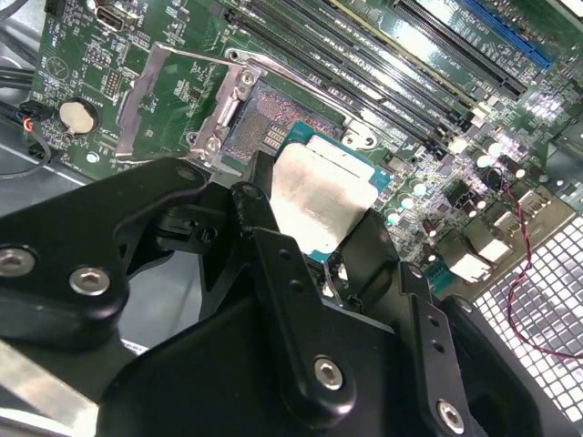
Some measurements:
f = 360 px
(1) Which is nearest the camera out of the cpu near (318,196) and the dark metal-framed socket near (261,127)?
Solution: The cpu.
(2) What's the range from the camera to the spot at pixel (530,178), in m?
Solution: 0.231 m.
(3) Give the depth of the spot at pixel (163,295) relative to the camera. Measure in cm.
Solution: 20.9 cm.
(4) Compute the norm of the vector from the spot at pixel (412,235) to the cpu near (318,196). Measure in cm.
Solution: 13.8 cm.
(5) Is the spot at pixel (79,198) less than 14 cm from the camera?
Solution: Yes.
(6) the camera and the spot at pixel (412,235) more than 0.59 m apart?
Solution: No.
